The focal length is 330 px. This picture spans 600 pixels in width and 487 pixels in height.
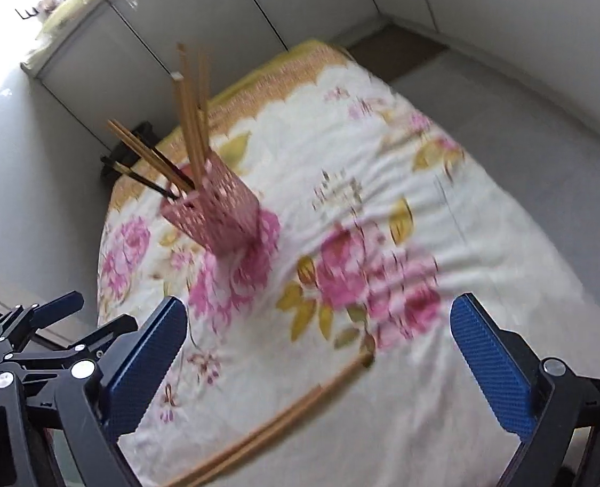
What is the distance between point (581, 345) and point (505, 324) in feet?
0.21

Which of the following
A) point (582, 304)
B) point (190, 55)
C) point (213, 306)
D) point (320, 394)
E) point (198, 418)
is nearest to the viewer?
point (582, 304)

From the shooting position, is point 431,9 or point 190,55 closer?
point 431,9

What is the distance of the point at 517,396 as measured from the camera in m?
0.06

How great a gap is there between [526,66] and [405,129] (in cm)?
51.9

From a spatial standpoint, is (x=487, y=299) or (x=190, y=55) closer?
(x=487, y=299)

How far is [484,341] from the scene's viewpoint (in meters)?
0.08

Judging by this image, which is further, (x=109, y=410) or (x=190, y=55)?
(x=190, y=55)

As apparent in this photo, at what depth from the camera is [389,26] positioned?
43.93 inches

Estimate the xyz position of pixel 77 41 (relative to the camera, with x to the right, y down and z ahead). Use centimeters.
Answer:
(-81.2, -68.0, 79.7)

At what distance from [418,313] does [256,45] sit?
3.757 ft

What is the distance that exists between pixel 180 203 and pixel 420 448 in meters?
0.31

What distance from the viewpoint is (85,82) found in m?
0.92

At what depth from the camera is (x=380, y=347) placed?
0.25 meters

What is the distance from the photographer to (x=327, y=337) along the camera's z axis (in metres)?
0.28

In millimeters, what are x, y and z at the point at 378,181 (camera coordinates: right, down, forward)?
(83, -64, 336)

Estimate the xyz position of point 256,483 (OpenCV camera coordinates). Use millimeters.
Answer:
(-42, 216, 235)

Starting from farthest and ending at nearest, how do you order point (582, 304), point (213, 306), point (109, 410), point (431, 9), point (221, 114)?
point (431, 9) > point (221, 114) > point (213, 306) > point (582, 304) > point (109, 410)

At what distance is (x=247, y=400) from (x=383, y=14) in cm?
138.0

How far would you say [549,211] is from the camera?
497 millimetres

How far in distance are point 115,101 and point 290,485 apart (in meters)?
1.28

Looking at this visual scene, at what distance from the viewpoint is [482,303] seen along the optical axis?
0.22 m

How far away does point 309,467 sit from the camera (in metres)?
0.23
